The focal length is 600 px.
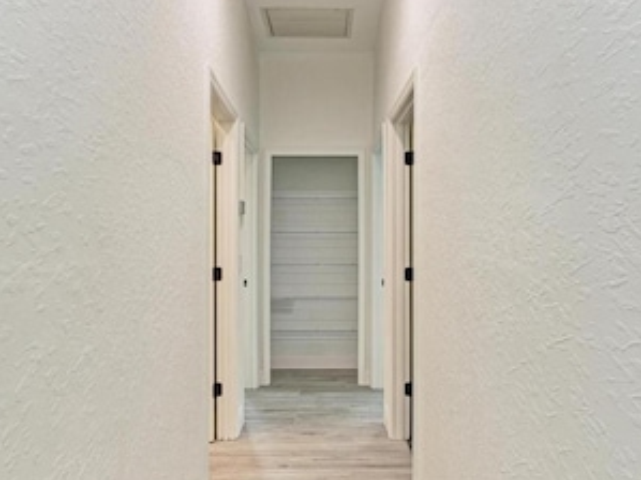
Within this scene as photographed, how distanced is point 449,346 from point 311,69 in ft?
10.2

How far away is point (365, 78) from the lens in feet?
14.9

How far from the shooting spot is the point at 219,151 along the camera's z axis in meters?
3.38

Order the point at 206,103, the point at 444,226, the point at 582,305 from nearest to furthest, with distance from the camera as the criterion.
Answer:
1. the point at 582,305
2. the point at 444,226
3. the point at 206,103

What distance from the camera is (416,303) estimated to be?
251 cm

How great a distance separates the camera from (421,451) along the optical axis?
2395 millimetres

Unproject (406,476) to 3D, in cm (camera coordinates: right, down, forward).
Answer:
(41, 114, 288)

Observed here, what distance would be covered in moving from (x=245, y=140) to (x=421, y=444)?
2165 mm

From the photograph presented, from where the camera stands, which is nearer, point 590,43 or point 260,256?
point 590,43

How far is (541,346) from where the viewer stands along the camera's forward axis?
113 cm

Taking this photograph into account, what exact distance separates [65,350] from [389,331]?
101 inches

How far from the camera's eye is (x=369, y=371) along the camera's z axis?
4582 mm

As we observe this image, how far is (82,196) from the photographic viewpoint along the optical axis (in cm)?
125

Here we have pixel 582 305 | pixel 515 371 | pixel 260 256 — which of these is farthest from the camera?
pixel 260 256

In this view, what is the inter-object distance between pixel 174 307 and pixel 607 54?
5.03ft

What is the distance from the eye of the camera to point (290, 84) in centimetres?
452

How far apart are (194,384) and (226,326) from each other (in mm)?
1029

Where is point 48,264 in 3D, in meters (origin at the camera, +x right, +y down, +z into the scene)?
(-0.49, 0.04, 1.09)

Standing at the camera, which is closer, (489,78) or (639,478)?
(639,478)

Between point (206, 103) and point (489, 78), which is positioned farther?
point (206, 103)

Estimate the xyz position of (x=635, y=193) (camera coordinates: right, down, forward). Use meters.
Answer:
(0.42, -0.06, 0.80)

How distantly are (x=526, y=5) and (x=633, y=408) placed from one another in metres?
0.79

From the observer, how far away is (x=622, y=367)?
0.83 meters
